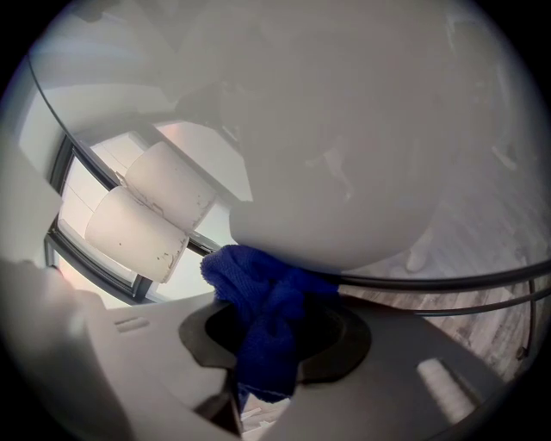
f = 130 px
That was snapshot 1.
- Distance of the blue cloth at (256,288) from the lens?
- 3.0 inches
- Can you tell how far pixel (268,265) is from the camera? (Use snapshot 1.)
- 3.6 inches
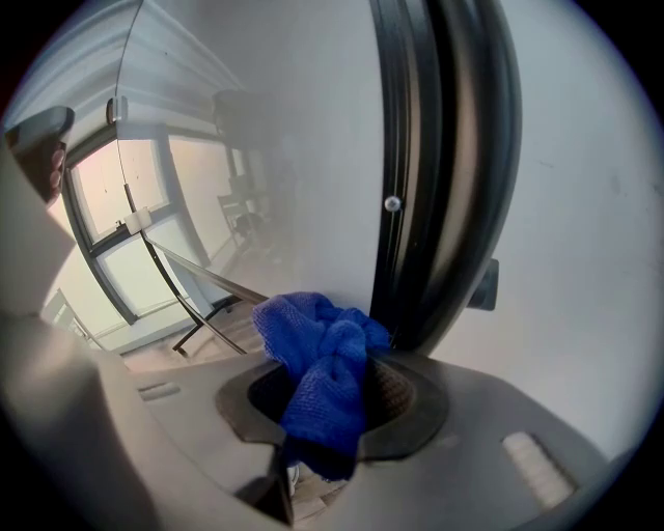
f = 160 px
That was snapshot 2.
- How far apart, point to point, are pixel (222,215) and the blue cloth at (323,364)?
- 5.9 inches
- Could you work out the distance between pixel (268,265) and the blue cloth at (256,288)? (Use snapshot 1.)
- 0.8 inches
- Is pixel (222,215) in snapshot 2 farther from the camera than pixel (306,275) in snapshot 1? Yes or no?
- yes
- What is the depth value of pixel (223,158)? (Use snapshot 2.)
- 3.7 inches
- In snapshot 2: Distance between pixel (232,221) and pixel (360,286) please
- 4.7 inches
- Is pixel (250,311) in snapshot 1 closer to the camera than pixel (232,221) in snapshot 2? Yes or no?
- yes
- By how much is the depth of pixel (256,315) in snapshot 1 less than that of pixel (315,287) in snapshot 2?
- 1.4 inches
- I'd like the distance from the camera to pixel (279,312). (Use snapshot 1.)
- 2.9 inches
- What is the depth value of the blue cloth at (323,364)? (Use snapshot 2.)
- 2.9 inches
